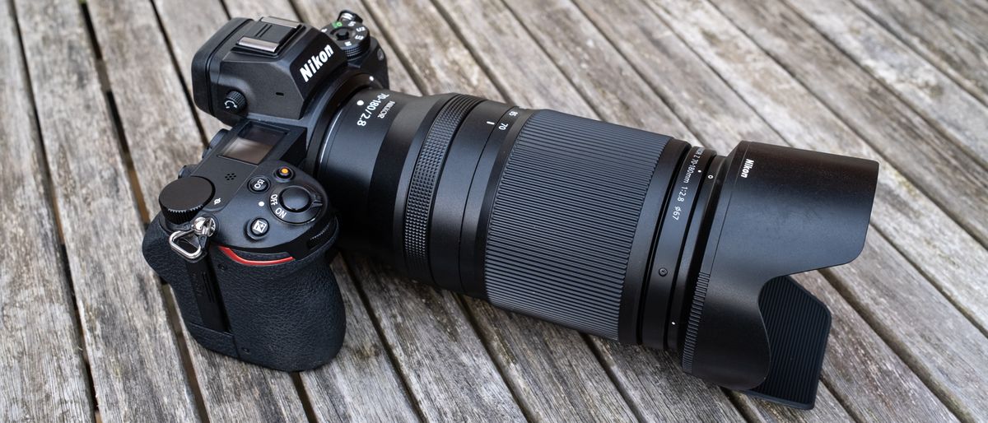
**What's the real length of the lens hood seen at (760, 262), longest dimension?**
87 millimetres.

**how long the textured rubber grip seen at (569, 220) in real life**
It measures roughly 76 millimetres.

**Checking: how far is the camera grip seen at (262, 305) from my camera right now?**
Looks like 490 millimetres.

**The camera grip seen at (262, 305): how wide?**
It's about 81 millimetres across.

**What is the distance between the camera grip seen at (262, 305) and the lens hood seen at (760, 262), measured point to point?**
It's about 183 millimetres.

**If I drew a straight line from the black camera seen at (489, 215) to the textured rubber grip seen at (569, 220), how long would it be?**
The distance is about 31 millimetres.

